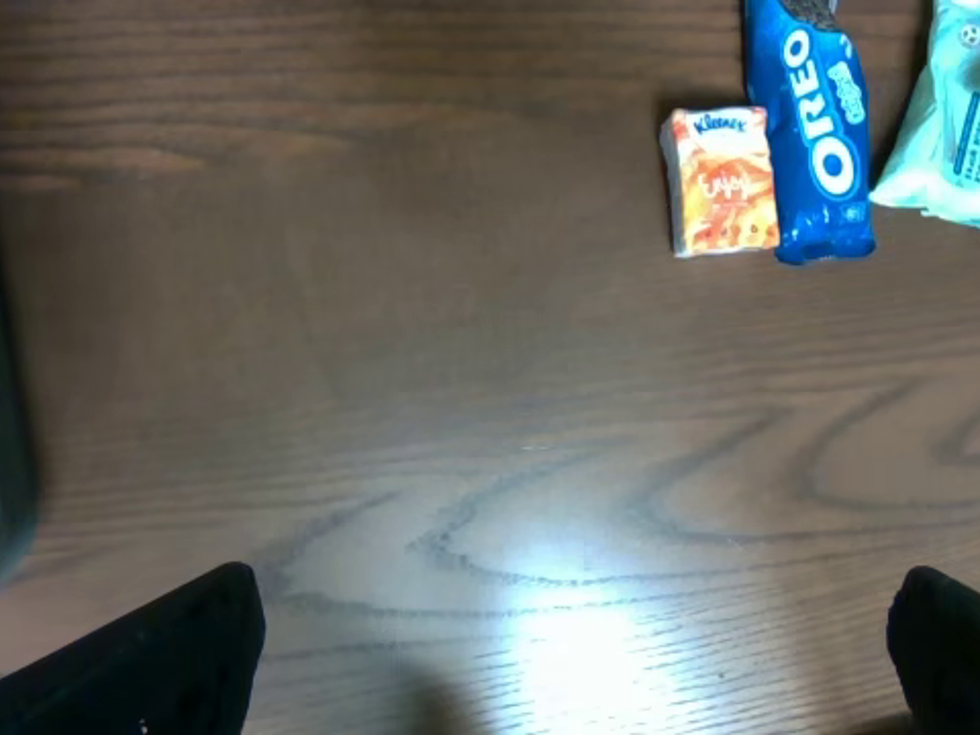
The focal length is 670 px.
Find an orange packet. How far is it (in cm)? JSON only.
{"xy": [715, 141], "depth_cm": 33.9}
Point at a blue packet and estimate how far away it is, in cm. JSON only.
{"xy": [805, 70], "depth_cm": 33.7}
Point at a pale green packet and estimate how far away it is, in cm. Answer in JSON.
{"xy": [960, 150], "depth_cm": 36.4}
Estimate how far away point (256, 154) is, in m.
0.334
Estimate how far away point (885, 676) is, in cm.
40.0
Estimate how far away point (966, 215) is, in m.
0.374
